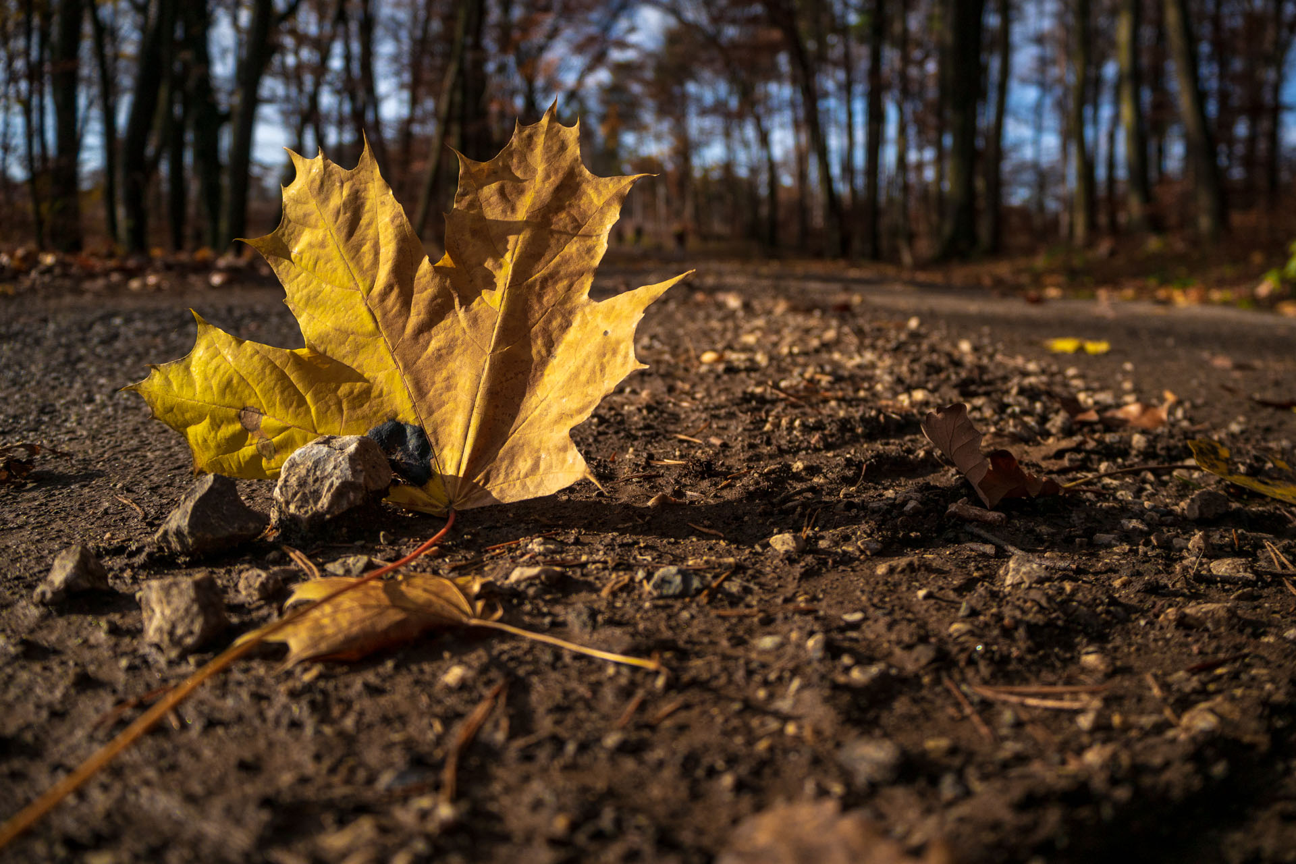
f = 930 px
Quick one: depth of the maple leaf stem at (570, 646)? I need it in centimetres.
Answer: 18.1
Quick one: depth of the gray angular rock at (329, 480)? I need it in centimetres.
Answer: 22.3
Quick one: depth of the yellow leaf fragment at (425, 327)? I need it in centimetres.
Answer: 23.3
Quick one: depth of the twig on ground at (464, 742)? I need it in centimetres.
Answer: 15.7
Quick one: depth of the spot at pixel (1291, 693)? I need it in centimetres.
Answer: 17.8
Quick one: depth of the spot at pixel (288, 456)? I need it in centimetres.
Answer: 23.0
